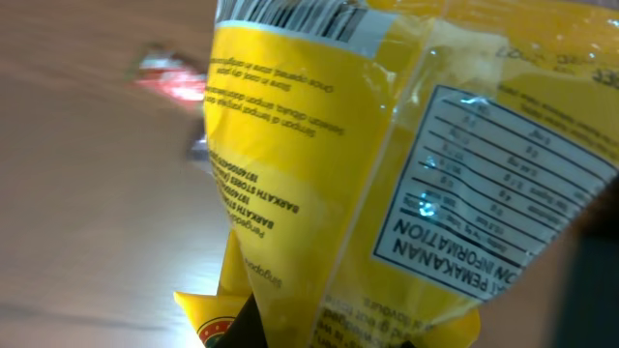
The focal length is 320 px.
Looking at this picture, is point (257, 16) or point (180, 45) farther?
point (180, 45)

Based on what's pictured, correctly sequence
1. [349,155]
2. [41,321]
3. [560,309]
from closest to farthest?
[349,155]
[41,321]
[560,309]

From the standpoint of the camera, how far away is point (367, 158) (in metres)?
0.062

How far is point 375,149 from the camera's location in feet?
0.204

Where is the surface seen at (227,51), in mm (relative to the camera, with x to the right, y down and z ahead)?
(-19, -28, 71)

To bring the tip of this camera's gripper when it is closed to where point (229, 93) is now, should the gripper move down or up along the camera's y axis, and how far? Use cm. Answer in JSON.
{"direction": "up", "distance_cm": 5.2}

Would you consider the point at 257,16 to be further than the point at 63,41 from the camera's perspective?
No

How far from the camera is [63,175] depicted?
0.268 m

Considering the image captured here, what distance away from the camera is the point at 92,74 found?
271 mm

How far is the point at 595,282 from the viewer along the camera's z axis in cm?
30.0

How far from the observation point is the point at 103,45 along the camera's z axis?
0.272m

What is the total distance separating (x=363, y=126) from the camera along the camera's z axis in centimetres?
6.2

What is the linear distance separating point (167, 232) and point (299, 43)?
256mm

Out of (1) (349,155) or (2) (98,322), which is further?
(2) (98,322)

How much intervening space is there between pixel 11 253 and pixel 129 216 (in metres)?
0.102

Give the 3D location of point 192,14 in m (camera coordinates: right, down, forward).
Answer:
(-0.106, -0.142, 0.278)

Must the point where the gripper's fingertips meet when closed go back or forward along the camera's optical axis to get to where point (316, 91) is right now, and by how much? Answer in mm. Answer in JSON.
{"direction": "back", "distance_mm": 32}

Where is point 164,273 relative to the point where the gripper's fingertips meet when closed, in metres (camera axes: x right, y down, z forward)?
(-0.128, 0.053, 0.178)

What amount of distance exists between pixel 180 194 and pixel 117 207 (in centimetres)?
5.5

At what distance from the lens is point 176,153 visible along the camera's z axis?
275mm

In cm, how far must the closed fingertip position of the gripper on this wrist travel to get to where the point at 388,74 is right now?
6.5

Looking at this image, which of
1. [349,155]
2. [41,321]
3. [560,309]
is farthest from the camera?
[560,309]

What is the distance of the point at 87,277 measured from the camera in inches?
10.59

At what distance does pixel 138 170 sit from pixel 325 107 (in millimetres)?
261

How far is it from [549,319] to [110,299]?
1.327 ft

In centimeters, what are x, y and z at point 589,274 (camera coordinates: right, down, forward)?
(26.7, 9.6, 30.0)

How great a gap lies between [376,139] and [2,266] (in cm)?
35.2
